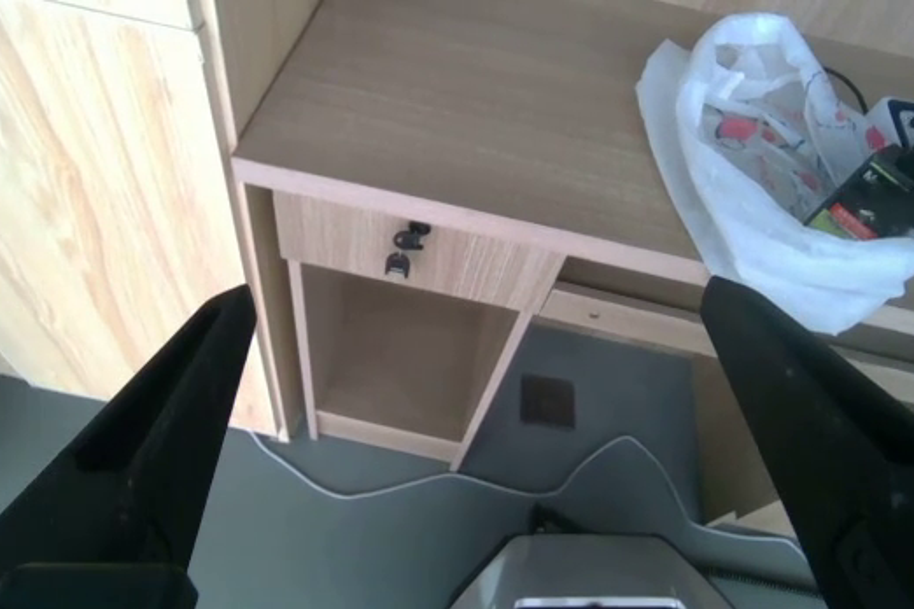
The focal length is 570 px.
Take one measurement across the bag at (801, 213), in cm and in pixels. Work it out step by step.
Real size ≈ 30.8 cm
Edges: (703, 35), (860, 320)
Size in pixels = √((860 - 703)² + (320 - 35)²) = 325 px
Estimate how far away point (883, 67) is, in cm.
73.9
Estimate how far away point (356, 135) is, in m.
0.53
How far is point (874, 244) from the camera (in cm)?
42.0
